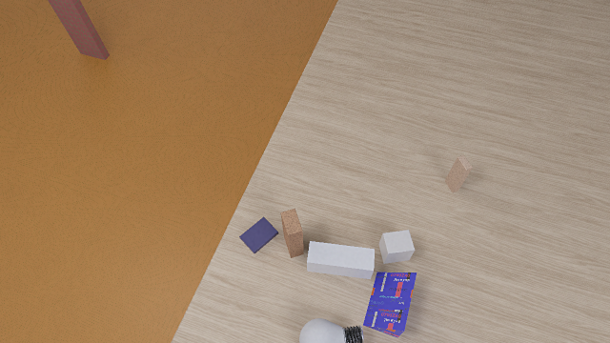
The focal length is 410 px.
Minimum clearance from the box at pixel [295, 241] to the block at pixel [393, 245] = 12.2 centimetres
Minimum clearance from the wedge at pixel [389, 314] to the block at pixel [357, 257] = 0.7 centimetres
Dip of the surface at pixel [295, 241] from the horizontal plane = 90 deg
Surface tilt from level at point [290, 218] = 0 deg
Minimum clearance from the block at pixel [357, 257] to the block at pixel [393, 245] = 1.7 centimetres
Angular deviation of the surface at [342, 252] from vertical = 90 deg
